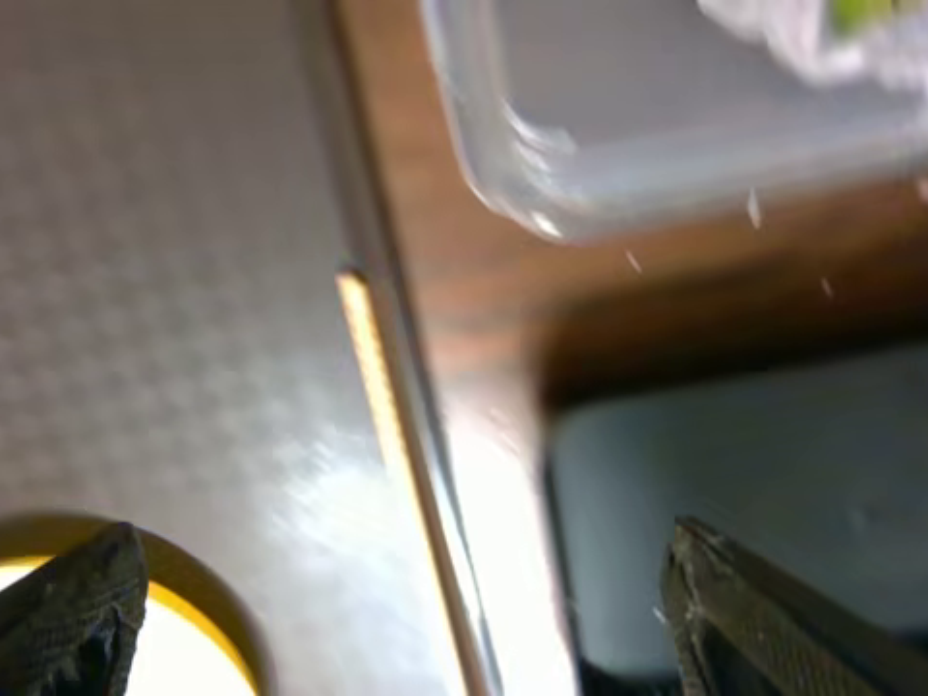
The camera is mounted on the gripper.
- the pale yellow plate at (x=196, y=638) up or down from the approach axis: down
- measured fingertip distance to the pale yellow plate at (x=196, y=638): 0.236m
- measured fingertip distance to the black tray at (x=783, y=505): 0.235m
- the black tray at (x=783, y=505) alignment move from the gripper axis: 0.163m to the right, 0.097m down
